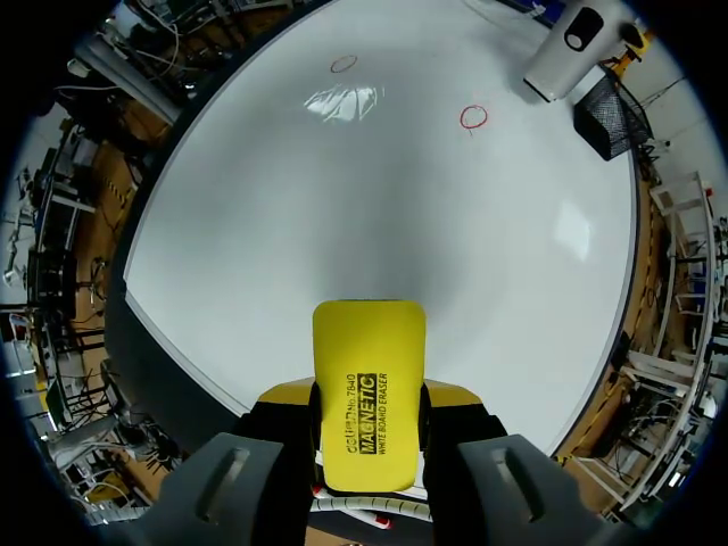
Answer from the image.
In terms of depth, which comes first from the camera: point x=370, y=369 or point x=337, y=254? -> point x=370, y=369
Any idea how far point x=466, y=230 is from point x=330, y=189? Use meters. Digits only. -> 0.115
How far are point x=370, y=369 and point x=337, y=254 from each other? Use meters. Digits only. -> 0.111
